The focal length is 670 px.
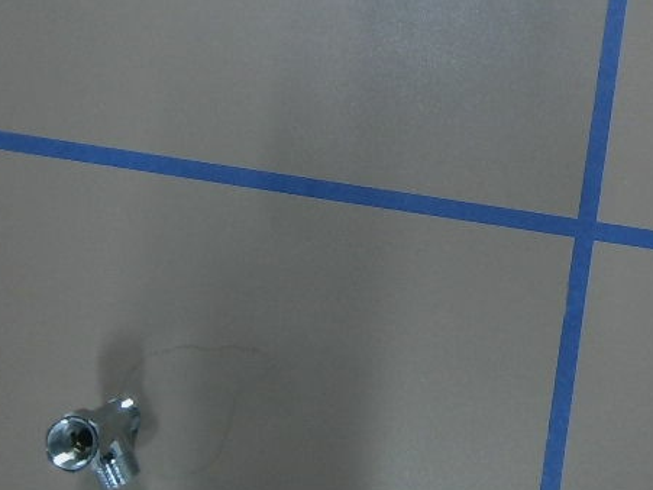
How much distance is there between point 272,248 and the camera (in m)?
0.362

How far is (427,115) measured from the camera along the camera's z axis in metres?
0.356

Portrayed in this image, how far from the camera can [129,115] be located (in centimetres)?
37.2

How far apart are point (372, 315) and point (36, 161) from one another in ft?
0.663

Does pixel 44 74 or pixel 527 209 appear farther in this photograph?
pixel 44 74

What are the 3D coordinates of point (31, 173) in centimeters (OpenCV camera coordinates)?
(-16.1, -4.0, 37.6)

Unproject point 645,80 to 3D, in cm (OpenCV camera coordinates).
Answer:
(17.1, -8.8, 34.5)

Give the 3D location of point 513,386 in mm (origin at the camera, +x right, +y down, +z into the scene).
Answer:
(98, 74, 347)

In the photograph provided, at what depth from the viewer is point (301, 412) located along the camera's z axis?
1.174 feet

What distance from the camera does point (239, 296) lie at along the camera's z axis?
36.3cm

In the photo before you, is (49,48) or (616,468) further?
(49,48)

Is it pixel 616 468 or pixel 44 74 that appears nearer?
pixel 616 468

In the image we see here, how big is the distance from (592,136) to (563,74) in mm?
37

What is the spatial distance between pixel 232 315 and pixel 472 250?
13.3 centimetres

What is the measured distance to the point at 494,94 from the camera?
35.3 centimetres

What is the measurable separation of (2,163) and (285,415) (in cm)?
20.8

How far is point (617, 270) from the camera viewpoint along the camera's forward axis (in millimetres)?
344

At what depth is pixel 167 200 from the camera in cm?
36.9

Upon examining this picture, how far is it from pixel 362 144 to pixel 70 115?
162mm

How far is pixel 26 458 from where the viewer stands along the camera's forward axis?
0.371 metres

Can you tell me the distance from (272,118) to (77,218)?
0.391 feet
